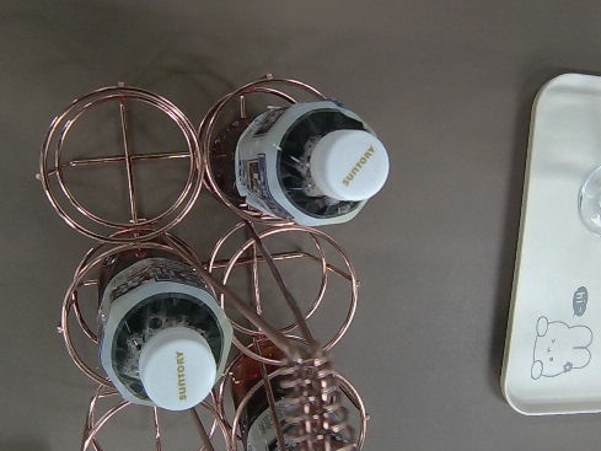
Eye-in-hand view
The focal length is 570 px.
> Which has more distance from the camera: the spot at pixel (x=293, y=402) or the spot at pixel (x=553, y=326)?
The spot at pixel (x=553, y=326)
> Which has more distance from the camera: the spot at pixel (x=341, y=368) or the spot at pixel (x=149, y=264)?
The spot at pixel (x=341, y=368)
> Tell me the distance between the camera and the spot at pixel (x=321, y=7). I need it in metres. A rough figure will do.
0.44 m
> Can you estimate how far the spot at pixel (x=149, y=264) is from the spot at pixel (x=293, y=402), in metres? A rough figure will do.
0.14 m
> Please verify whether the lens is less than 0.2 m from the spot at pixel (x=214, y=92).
No
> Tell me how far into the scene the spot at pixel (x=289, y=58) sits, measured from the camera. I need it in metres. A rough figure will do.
0.44 m
